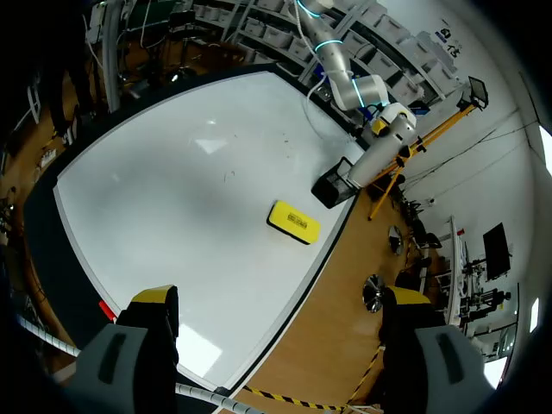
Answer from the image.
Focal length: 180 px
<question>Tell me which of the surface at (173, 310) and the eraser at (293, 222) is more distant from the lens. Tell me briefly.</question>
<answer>That's the eraser at (293, 222).</answer>
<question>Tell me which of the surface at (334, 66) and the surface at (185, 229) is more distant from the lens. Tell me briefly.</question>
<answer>That's the surface at (334, 66).</answer>
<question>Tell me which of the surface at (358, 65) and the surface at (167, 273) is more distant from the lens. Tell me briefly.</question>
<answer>That's the surface at (358, 65).</answer>
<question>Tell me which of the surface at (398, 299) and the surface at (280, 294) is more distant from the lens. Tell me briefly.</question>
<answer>That's the surface at (280, 294).</answer>
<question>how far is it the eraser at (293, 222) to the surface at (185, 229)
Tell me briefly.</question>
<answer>About 0.209 metres apart.</answer>
